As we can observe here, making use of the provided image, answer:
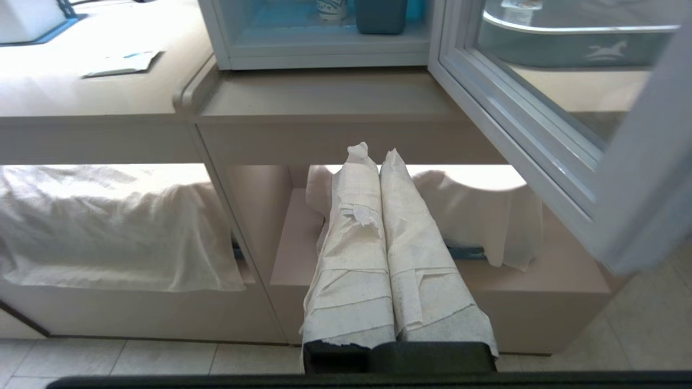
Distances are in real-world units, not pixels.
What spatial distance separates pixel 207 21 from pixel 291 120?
20.6 centimetres

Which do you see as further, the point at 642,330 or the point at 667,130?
the point at 642,330

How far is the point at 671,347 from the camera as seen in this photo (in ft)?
3.69

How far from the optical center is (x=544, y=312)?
0.90 meters

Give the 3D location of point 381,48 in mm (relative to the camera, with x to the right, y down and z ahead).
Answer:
(54, -231, 552)

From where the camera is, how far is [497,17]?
42.1cm

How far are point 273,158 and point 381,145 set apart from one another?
0.18m

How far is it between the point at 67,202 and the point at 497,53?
3.374 feet

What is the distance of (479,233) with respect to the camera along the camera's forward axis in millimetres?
816

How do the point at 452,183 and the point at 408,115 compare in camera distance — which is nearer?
the point at 408,115

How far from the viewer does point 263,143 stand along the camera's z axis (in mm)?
560

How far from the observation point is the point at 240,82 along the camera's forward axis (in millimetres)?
582

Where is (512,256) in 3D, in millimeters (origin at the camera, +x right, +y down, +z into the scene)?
(394, 147, 833)

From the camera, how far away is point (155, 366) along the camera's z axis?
1.16 meters

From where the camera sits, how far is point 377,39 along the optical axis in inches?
21.86

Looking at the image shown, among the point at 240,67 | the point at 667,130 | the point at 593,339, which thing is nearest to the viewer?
the point at 667,130

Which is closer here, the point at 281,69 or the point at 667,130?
the point at 667,130

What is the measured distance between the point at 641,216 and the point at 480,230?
58.1 centimetres

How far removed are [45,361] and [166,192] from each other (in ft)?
2.90

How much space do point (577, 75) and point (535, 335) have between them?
3.000ft

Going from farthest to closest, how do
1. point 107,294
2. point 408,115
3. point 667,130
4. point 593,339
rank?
1. point 593,339
2. point 107,294
3. point 408,115
4. point 667,130

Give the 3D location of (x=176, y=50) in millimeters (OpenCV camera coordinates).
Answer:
(-342, -289, 699)

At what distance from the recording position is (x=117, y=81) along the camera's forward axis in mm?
616
